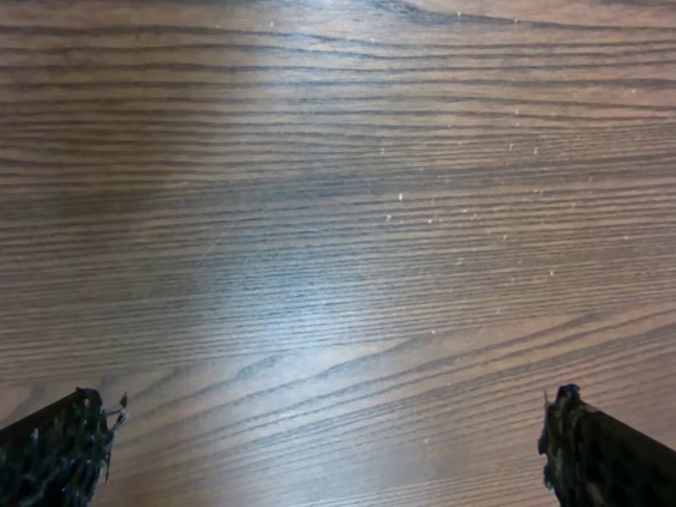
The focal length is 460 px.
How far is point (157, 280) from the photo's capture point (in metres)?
0.200

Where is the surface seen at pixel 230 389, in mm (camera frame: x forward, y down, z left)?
(234, 70, 55)

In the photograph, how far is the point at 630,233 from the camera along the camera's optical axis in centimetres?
23.8

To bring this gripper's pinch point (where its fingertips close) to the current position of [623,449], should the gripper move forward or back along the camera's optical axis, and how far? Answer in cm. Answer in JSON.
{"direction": "back", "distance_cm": 2.1}

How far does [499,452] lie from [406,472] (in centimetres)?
6.4

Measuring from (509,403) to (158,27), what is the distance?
0.881 feet

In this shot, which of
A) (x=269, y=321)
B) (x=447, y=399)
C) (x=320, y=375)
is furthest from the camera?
(x=447, y=399)

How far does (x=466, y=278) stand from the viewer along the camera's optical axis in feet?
0.759

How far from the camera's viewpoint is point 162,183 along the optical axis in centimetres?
18.1

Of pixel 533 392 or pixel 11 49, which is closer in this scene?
pixel 11 49

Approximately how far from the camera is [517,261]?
23.3cm

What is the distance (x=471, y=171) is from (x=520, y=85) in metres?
0.040

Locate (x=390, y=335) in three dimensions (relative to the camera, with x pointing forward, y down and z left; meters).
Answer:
(0.239, 0.043, -0.027)

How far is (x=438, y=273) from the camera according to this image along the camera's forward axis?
0.227 m

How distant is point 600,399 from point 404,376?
14.2 centimetres

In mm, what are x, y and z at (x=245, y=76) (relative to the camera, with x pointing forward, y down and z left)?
(170, -66, 34)

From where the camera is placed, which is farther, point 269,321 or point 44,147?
point 269,321

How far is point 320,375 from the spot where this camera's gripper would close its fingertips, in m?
0.150

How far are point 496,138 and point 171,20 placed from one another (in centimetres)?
13.8

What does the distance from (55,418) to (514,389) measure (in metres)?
0.256

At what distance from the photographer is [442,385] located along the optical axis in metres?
0.262

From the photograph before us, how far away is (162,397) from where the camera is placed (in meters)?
0.229

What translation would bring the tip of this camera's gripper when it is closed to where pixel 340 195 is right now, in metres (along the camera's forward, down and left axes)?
(0.103, -0.059, -0.003)

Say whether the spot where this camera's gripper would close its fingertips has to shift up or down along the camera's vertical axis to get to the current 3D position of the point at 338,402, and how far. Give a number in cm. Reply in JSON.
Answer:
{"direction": "down", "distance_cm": 4.8}

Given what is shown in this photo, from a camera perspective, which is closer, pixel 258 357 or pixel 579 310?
pixel 258 357

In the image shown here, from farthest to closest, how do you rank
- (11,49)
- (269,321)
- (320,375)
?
1. (320,375)
2. (269,321)
3. (11,49)

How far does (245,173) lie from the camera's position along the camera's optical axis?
0.186 meters
